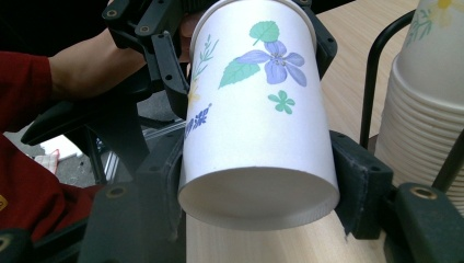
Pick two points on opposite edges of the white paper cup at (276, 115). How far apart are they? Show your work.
Physical size ≈ 4.3 cm
Edges: (187, 115), (325, 115)
Size in pixels = 325 - 187 = 138 px
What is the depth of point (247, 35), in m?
0.078
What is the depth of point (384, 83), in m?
0.281
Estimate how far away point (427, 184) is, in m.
0.145
